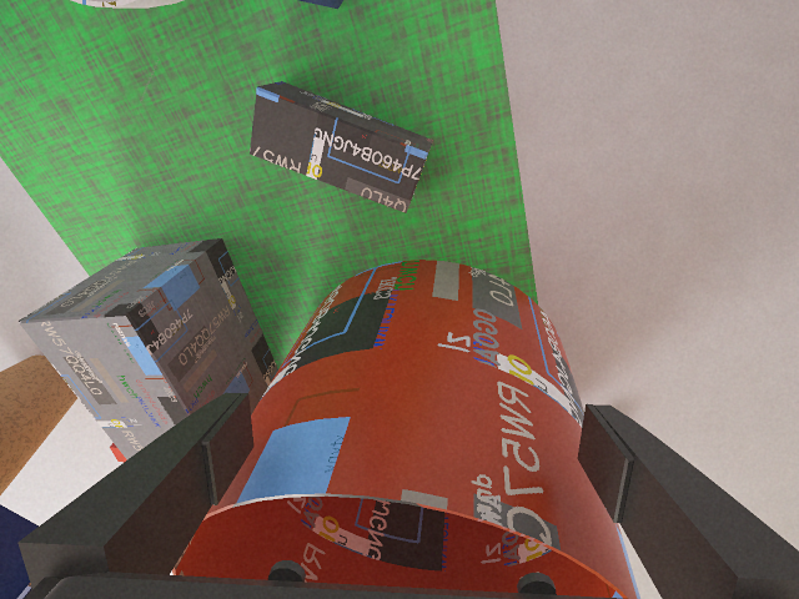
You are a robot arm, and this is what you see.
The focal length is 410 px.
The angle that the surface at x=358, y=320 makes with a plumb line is 1 deg.
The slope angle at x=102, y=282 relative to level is 90 deg.
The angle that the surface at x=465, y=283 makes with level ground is 89 deg.
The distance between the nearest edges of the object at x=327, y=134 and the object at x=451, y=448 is 3.2 centimetres.
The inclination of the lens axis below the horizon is 56 deg.
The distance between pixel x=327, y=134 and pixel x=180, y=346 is 10.9 centimetres.
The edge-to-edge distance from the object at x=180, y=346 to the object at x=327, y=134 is 6.0 centimetres.
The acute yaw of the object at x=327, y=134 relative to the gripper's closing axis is 19 deg.
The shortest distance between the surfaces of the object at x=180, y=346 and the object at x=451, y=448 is 1.7 centimetres.
